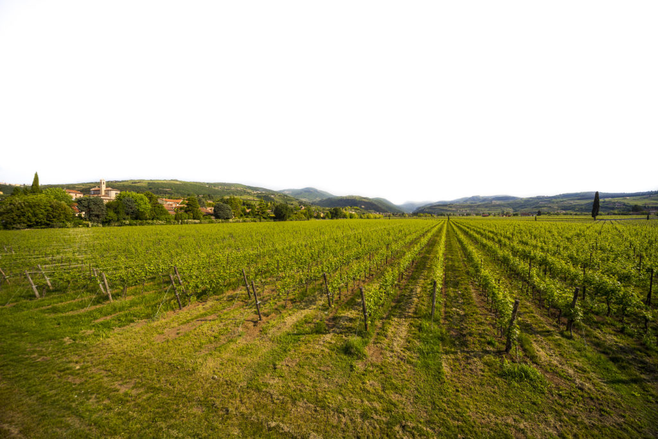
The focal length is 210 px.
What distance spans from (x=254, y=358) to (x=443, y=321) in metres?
8.44

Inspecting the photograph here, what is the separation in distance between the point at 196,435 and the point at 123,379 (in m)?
3.96

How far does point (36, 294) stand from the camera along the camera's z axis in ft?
42.8

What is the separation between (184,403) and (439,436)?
6.89 metres

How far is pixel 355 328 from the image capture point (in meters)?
9.23

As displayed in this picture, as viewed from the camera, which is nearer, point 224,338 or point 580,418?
point 580,418

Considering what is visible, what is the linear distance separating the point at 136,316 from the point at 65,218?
73.4 metres

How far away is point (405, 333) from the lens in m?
8.88

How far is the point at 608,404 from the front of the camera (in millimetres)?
5668

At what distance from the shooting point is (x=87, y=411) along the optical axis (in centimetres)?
575

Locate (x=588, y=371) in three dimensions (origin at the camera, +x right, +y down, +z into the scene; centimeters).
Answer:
(850, 497, 678)

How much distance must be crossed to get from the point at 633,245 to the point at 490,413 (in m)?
27.3

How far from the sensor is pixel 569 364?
23.1 ft

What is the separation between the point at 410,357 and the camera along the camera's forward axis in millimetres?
7555

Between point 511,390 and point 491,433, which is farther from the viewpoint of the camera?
point 511,390

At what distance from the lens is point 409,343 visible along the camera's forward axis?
825cm

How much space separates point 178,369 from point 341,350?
5.79 m

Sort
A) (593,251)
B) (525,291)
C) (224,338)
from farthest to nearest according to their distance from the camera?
(593,251), (525,291), (224,338)

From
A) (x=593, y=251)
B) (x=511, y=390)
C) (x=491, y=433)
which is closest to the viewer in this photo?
(x=491, y=433)

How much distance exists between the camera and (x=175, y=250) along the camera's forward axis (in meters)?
22.6

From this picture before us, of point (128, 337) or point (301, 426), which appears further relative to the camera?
point (128, 337)

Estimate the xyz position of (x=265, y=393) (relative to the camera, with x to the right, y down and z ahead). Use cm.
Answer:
(-190, 523, 621)

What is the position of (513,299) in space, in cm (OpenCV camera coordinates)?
(1029, 444, 1152)
